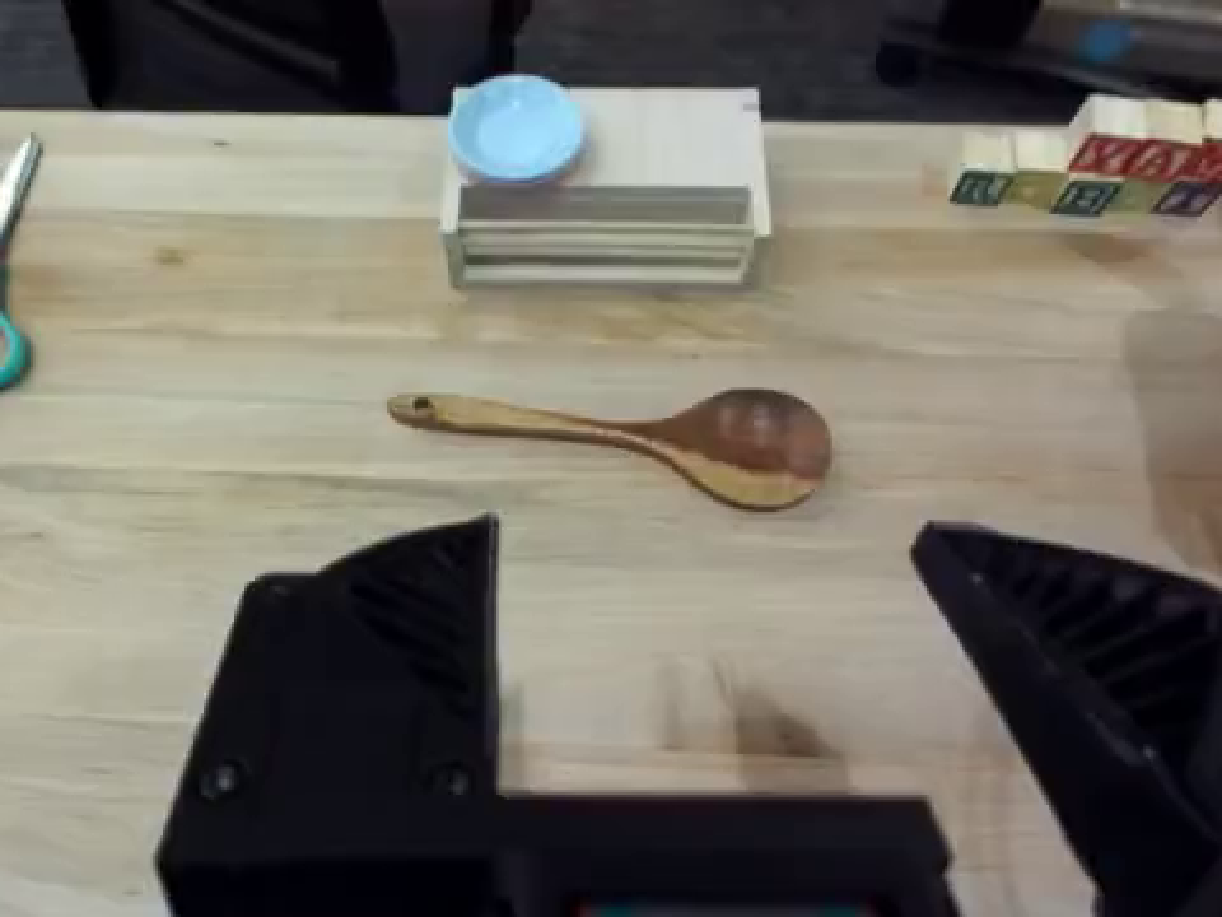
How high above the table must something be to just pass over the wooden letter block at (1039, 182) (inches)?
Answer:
~1.3 in
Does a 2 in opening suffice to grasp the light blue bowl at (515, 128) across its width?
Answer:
No
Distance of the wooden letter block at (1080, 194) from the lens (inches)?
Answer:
~21.9 in
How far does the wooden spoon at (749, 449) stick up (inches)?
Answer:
~0.6 in
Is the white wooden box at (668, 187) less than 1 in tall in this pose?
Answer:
No
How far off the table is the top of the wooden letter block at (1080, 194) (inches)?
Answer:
~0.9 in
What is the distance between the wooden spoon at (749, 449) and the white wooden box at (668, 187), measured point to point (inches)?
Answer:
~6.2 in
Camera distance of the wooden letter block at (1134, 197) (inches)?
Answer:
~21.9 in
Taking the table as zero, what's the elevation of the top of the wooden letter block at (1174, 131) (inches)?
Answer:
~2.4 in
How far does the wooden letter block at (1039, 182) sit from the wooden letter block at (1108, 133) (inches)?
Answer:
~1.7 in
